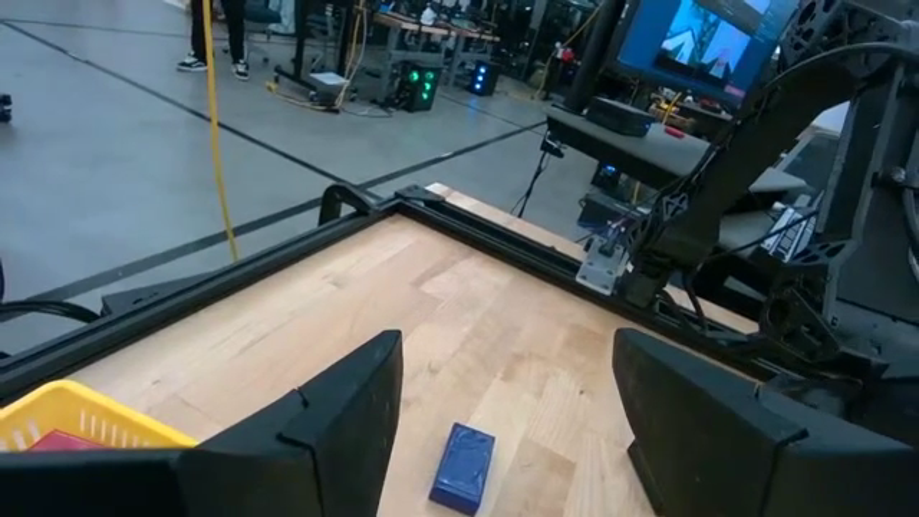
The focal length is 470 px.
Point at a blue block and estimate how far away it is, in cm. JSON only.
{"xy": [457, 488], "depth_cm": 31.4}
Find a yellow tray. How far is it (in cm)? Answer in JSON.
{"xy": [65, 408], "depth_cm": 25.4}
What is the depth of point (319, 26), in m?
4.242
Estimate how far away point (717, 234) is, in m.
0.536
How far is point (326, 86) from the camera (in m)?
3.910
